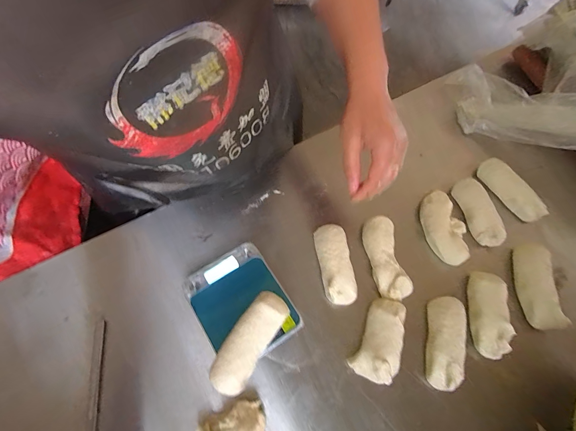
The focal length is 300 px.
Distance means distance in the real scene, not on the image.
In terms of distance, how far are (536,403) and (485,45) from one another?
1944 mm

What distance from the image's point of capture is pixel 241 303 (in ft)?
1.192

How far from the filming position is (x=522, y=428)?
358 millimetres

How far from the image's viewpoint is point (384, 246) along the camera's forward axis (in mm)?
407

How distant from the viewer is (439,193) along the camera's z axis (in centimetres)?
44.7

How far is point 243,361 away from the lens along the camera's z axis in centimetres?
30.3

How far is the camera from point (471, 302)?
0.393 meters

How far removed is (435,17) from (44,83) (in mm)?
2273

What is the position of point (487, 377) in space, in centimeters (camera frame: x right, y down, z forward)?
(26.5, 21.5, 39.8)

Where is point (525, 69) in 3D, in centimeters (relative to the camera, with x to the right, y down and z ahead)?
(45.3, -27.8, 57.2)

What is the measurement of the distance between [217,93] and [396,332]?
0.322 m

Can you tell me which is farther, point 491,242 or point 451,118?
point 451,118

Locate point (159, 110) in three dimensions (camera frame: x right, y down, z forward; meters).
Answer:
(-0.088, -0.072, 0.205)

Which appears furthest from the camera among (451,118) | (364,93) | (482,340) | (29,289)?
(451,118)

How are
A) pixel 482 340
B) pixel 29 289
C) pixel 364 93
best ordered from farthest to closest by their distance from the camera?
pixel 29 289
pixel 482 340
pixel 364 93

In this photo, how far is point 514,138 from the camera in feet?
1.595

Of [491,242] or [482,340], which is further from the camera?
[491,242]

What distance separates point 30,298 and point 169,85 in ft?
1.300

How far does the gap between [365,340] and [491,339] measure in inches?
6.03

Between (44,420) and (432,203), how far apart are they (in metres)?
0.554

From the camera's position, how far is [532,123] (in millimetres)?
480

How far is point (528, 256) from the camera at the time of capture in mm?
420

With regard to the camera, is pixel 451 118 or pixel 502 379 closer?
pixel 502 379
